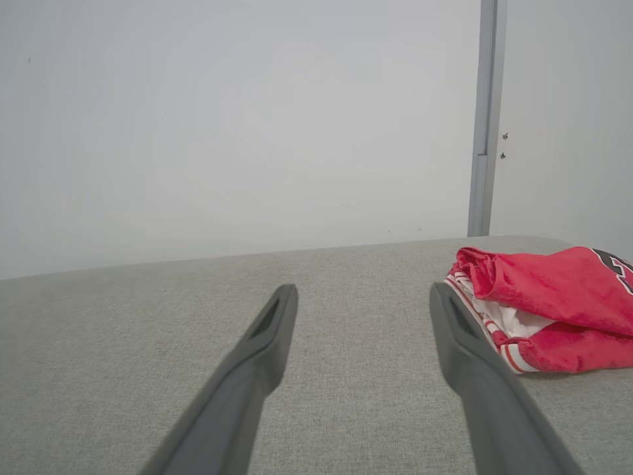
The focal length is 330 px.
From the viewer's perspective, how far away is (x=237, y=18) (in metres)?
0.543

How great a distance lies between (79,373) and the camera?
0.319 meters

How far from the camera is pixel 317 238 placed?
69.4 cm

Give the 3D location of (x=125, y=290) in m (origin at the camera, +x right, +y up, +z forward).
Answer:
(-0.253, -0.071, 0.463)

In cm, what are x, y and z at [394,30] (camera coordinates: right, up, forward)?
(13.0, 34.6, 52.8)

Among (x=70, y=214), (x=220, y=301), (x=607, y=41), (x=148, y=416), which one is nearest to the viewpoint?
(x=148, y=416)

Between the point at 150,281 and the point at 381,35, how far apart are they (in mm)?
526

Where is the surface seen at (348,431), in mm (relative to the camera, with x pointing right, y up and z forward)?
(22, -136, 225)

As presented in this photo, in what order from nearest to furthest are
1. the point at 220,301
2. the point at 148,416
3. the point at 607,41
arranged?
the point at 148,416 < the point at 220,301 < the point at 607,41

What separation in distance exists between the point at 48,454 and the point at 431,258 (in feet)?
1.353

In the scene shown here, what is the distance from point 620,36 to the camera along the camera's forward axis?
53.1cm

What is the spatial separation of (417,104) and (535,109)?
25.2 centimetres

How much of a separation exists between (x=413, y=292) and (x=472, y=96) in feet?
1.368

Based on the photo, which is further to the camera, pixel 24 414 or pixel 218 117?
pixel 218 117

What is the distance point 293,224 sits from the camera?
687 mm

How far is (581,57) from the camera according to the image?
554 millimetres

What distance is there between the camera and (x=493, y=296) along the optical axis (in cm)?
25.4

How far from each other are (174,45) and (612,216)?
0.956 m

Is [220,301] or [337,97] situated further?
[337,97]

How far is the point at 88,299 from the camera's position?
0.462 meters

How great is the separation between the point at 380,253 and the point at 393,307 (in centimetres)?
13.3

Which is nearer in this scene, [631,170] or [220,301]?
[220,301]

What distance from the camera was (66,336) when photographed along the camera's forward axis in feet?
1.250
